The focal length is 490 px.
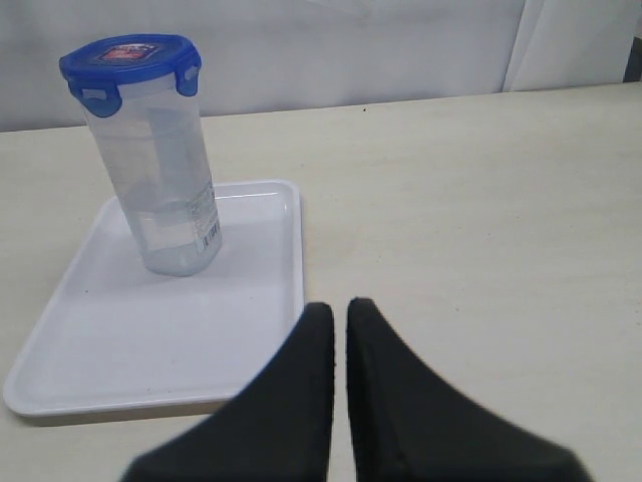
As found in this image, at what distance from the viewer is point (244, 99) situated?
2.295 ft

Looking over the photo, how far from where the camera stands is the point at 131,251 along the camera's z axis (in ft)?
1.482

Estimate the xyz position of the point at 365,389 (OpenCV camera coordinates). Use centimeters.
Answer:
(0.7, 2.7, 8.0)

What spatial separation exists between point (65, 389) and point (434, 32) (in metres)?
0.586

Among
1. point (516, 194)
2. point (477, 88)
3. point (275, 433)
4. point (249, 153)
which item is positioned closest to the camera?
point (275, 433)

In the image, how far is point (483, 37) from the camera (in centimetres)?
67.0

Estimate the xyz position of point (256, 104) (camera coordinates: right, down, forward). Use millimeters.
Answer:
(-91, -165, 705)

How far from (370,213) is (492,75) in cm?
35.5

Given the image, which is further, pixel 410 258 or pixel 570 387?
pixel 410 258

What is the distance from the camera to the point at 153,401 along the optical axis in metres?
0.312

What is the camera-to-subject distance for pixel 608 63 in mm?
703

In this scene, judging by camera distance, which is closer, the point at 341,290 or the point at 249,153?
the point at 341,290

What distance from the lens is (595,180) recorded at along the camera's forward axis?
0.513m

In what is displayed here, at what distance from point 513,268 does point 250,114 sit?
1.428 ft

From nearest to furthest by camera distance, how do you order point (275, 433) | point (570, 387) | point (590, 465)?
point (275, 433), point (590, 465), point (570, 387)

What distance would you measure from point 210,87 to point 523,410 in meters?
0.557

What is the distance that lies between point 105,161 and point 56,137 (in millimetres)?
381

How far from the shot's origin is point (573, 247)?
425 mm

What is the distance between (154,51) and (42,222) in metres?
0.261

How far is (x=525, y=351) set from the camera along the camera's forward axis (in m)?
0.338

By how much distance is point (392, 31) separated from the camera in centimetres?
65.6

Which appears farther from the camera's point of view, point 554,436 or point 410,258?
point 410,258

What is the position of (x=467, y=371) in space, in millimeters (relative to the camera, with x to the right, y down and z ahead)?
(97, 99, 327)
